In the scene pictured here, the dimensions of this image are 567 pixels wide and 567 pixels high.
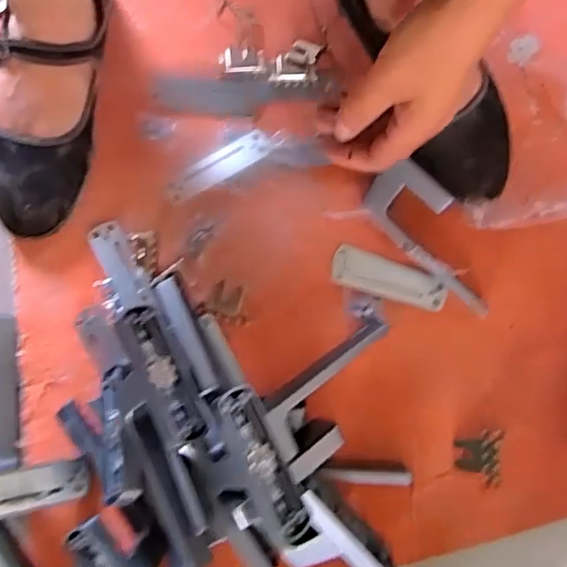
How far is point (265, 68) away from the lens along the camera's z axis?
51.1 cm

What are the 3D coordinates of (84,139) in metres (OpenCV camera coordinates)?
(-0.164, -0.119, 0.468)

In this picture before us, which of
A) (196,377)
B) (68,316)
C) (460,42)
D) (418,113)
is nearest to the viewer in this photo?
(460,42)

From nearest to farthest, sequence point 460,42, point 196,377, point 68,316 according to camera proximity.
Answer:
point 460,42 → point 196,377 → point 68,316

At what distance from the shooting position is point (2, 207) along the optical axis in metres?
0.47

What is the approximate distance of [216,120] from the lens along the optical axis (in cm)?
50.1

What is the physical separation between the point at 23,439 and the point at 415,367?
1.053 feet

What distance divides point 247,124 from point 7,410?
1.015 feet

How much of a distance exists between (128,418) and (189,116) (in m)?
0.26

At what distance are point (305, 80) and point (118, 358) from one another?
290 mm

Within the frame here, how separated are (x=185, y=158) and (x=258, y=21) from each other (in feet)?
0.49

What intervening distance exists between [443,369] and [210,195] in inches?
9.52

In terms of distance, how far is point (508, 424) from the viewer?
1.559 feet

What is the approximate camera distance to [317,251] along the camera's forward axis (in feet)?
1.61

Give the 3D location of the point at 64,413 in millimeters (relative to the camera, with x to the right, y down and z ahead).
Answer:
(-173, 102, 465)

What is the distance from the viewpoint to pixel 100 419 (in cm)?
46.2

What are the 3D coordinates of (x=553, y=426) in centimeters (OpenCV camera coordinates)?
(21.5, 11.3, 47.5)

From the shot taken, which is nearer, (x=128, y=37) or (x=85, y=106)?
(x=85, y=106)

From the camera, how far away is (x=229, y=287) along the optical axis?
483 mm

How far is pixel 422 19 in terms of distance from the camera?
30.6cm

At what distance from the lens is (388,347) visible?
482 millimetres

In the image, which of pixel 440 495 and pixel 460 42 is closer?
pixel 460 42

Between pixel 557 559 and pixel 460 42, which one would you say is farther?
pixel 557 559
